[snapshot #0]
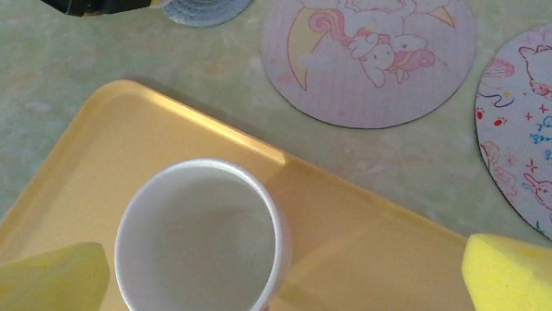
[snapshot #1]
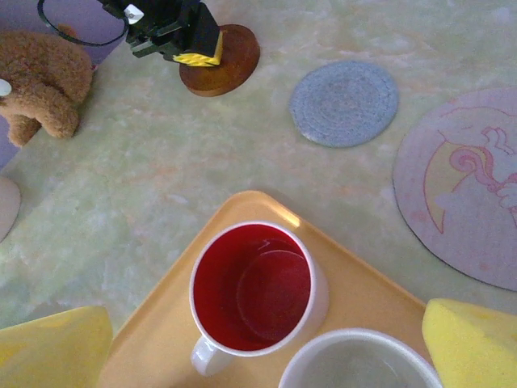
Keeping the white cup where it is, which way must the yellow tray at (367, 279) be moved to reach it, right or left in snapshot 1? left
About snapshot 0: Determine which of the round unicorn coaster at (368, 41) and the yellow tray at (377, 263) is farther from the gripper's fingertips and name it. round unicorn coaster
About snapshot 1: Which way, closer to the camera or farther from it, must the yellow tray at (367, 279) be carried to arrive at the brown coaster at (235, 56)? farther
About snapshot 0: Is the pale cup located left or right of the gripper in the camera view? left
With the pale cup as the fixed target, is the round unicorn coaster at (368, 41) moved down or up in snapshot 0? down
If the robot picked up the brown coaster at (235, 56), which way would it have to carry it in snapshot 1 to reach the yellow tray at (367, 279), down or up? down
